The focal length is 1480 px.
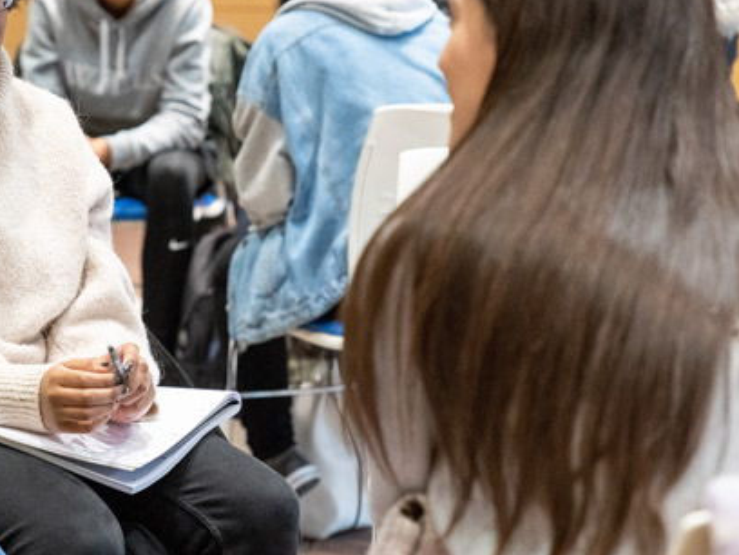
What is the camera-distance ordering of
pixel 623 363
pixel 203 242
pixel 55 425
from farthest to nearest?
pixel 203 242 → pixel 55 425 → pixel 623 363

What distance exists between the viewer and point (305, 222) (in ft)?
11.3

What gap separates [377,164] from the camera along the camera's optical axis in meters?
2.92

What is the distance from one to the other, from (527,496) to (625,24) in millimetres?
400

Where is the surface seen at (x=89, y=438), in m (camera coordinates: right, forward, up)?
(-0.38, 2.01, -0.22)

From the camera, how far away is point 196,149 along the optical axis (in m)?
4.36

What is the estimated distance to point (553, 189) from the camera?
1.21 metres

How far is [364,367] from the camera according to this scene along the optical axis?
1301mm

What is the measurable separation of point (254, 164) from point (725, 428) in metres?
2.42

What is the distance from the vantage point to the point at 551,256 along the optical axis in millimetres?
1181

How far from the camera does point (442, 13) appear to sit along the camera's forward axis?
3.89 meters

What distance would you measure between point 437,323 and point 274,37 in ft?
7.66

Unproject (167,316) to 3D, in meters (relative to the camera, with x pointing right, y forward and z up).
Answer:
(-0.56, 4.12, -0.11)

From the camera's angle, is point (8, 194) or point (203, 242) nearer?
point (8, 194)

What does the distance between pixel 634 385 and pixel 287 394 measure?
218 centimetres

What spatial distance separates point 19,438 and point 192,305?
202cm

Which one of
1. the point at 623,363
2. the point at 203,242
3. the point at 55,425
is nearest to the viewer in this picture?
the point at 623,363

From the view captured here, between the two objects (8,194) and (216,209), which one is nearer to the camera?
(8,194)

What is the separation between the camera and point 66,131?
2263 millimetres

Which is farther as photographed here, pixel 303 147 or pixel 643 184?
pixel 303 147

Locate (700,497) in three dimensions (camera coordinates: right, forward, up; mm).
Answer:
(260, 1209, -173)

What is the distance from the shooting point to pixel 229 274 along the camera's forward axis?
3679 mm

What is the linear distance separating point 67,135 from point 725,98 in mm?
1231
